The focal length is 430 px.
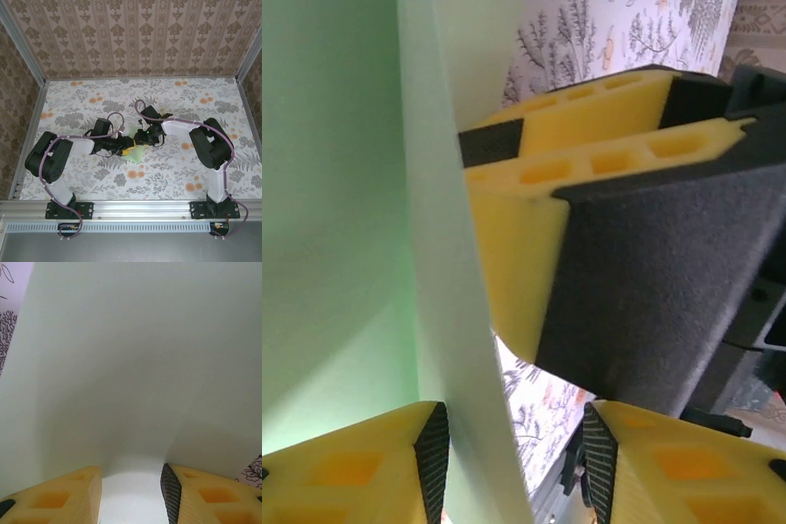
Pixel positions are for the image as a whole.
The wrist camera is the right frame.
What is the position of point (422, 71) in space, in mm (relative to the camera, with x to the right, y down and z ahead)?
(-21, -39, 86)

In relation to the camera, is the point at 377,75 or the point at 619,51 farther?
the point at 619,51

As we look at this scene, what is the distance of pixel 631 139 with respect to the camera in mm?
80

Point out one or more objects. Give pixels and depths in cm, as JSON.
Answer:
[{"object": "paper", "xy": [265, 218], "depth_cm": 7.7}]

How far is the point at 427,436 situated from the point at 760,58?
656 millimetres

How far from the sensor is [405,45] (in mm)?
88

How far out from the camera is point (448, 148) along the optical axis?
0.088 m

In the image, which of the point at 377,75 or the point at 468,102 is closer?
the point at 377,75

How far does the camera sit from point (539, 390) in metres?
0.261

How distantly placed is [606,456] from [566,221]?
0.145ft

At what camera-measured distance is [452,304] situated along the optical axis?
0.301 ft

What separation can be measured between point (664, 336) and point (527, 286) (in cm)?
2.7

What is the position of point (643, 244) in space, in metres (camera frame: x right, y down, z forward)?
(0.019, -0.003, 0.068)

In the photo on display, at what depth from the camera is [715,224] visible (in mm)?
66

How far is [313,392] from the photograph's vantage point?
3.89 inches

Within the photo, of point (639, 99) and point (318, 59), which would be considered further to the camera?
point (639, 99)

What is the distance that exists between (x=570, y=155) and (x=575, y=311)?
0.096 feet

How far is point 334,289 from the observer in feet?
0.315
